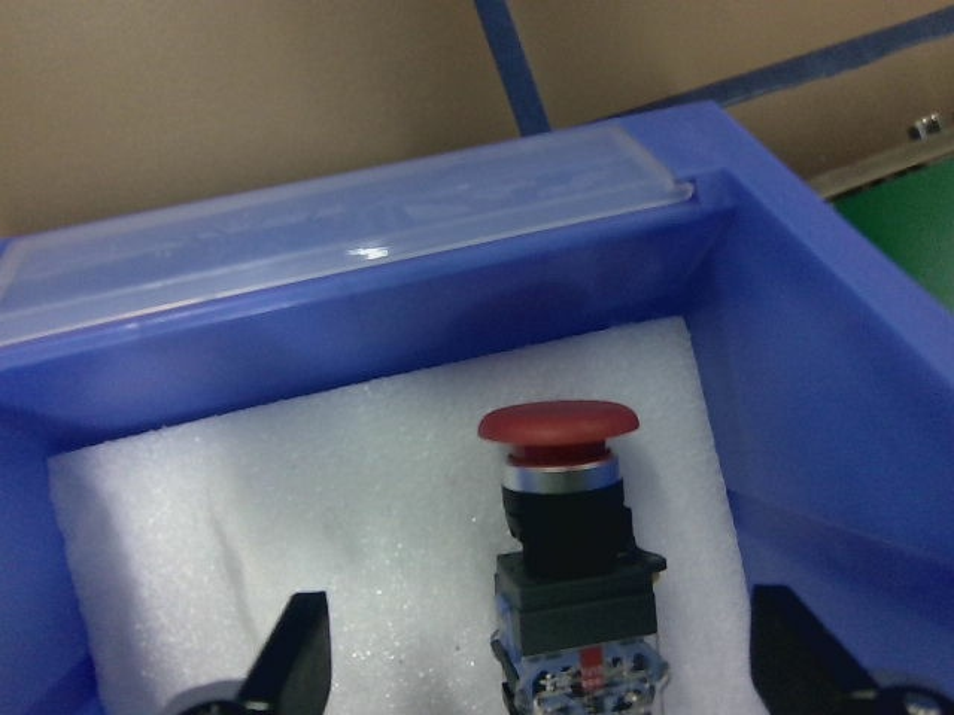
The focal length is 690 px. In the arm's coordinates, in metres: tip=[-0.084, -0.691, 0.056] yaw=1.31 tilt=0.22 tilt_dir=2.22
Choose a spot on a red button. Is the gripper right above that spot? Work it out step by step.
Red button: at (564, 514)
Where the gripper would land: (534, 607)
Error right in the picture ≈ 0.007 m
Error up in the picture ≈ 0.021 m
Picture right, in the arm's axes = (cos(yaw), sin(yaw)) = (cos(1.31), sin(1.31)) = (0.258, 0.966)
Picture up, in the arm's axes = (-sin(yaw), cos(yaw)) = (-0.966, 0.258)
Move = error right × picture right + error up × picture up = 0.007 × (0.258, 0.966) + 0.021 × (-0.966, 0.258) = (-0.018, 0.012) m
Target = tip + move = (-0.084, -0.691) + (-0.018, 0.012) = (-0.102, -0.679) m
Distance to move = √((-0.018)² + 0.012²) = 0.022 m
Lined up (within 0.02 m)? 0.022 ≥ 0.02, so no
